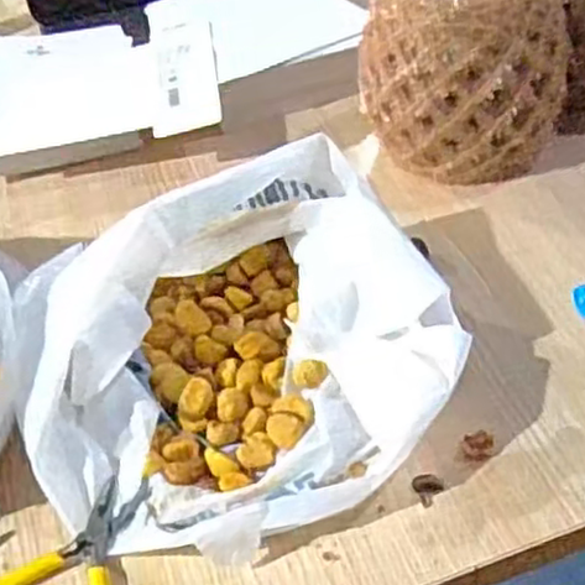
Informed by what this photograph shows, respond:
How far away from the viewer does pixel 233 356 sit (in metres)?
0.53

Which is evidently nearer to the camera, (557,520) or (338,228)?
(557,520)

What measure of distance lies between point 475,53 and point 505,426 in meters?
0.26

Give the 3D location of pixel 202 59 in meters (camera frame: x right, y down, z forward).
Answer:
(-0.077, -0.200, 0.749)

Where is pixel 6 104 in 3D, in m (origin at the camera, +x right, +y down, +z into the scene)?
(-0.242, -0.159, 0.749)

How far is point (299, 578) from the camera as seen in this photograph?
1.379 ft

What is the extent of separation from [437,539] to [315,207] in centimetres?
22.0

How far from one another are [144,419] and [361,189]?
0.621ft

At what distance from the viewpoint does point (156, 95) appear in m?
0.72

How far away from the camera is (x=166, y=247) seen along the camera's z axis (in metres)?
0.50

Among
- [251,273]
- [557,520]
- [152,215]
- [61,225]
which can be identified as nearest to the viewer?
[557,520]

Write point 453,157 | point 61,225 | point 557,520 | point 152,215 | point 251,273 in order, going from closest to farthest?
1. point 557,520
2. point 152,215
3. point 251,273
4. point 453,157
5. point 61,225

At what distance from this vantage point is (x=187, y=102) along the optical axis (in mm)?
707

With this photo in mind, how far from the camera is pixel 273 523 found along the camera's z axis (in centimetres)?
41.8

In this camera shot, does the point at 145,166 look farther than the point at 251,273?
Yes

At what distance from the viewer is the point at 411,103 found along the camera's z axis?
611 mm

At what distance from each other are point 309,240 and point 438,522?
0.19 m

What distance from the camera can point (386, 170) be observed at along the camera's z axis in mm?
669

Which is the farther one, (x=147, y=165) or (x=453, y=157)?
(x=147, y=165)

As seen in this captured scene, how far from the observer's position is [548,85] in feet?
1.99

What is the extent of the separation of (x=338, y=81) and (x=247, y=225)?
10.31 inches

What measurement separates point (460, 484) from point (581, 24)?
0.39m

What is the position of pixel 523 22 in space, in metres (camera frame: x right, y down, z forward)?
(0.155, -0.180, 0.564)
